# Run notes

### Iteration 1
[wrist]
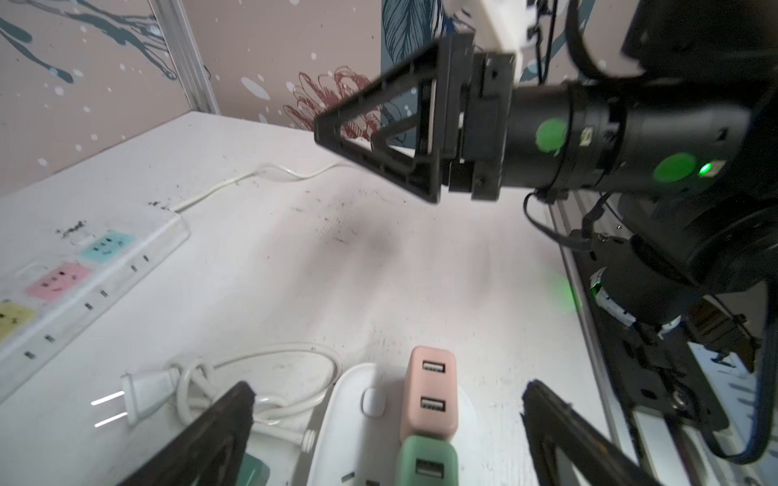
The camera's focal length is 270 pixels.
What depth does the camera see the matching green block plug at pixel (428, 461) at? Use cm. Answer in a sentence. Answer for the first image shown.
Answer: The matching green block plug at pixel (428, 461) is at a depth of 12.5 cm.

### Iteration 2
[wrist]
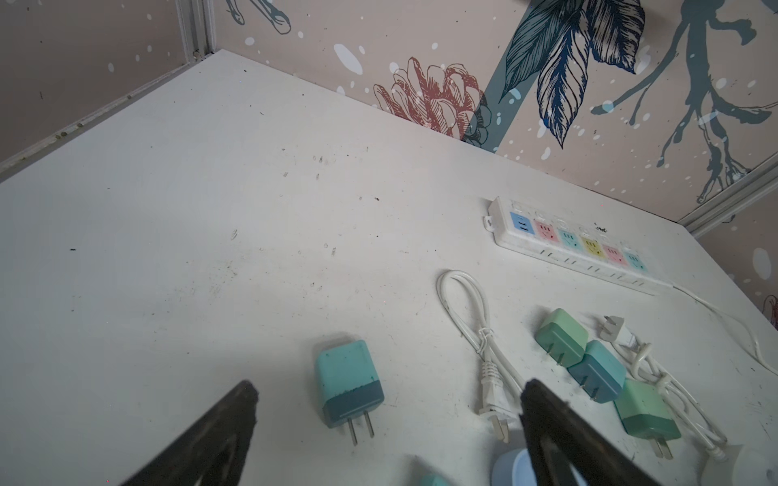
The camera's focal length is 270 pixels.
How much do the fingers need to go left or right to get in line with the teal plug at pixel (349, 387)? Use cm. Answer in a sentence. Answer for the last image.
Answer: The lateral shift required before the jaws line up with the teal plug at pixel (349, 387) is 2.5 cm left.

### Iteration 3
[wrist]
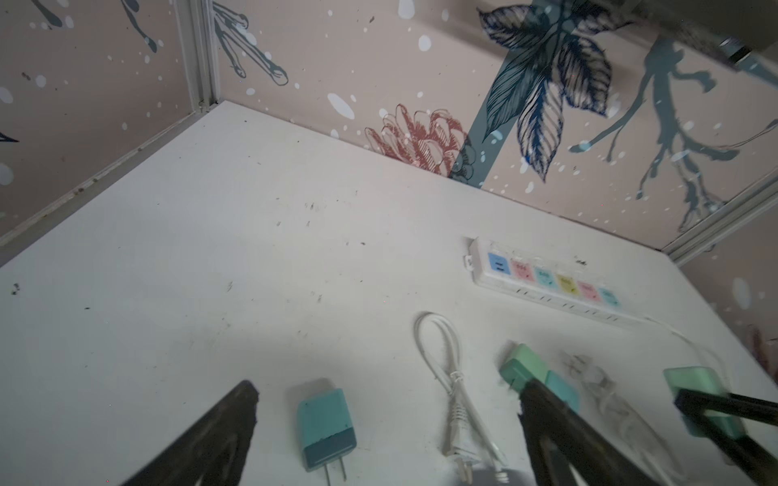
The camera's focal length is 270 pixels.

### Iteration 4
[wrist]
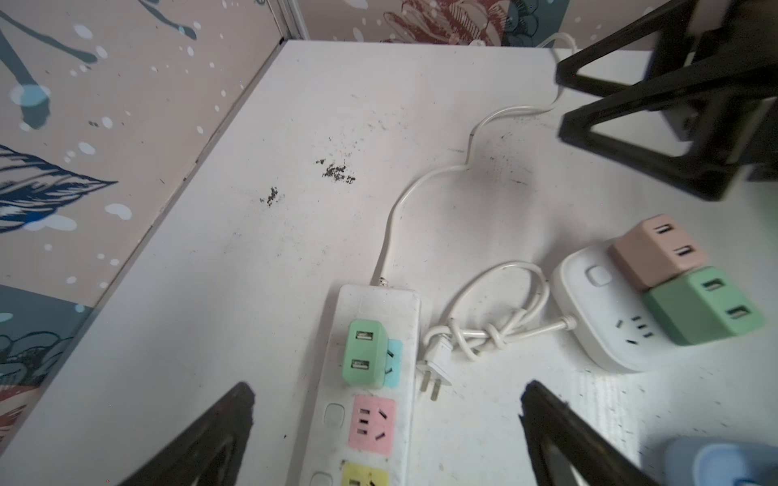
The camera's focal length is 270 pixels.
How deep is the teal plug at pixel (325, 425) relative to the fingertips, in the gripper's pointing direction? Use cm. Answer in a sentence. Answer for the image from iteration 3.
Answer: The approach-axis offset between the TCP and the teal plug at pixel (325, 425) is 7.6 cm.
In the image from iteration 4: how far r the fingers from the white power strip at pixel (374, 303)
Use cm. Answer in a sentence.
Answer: The white power strip at pixel (374, 303) is located 15.8 cm from the end effector's fingertips.
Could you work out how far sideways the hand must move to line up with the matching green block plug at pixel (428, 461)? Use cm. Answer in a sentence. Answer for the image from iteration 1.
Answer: Seen from the wrist camera, the matching green block plug at pixel (428, 461) is offset from the fingertips by 2.0 cm right.
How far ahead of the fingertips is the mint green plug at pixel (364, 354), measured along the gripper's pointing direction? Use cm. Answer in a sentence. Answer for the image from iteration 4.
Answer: The axial distance from the jaws to the mint green plug at pixel (364, 354) is 7.5 cm.
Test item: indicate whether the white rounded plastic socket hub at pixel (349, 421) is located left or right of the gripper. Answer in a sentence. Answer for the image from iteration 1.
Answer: The lateral correction needed for the white rounded plastic socket hub at pixel (349, 421) is to the left.
